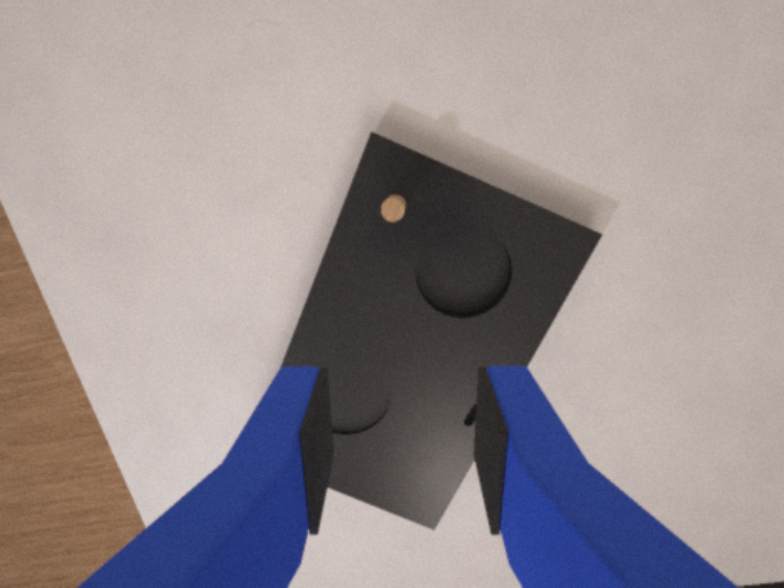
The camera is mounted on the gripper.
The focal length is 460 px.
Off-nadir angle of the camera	17°
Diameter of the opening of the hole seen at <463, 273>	4.8 cm
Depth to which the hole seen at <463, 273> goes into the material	1.0 cm
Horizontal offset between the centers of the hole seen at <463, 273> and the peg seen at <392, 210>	4.7 cm
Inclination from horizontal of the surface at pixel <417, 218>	0°
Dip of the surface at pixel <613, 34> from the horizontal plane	0°
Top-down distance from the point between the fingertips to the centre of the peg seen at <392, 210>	3.5 cm
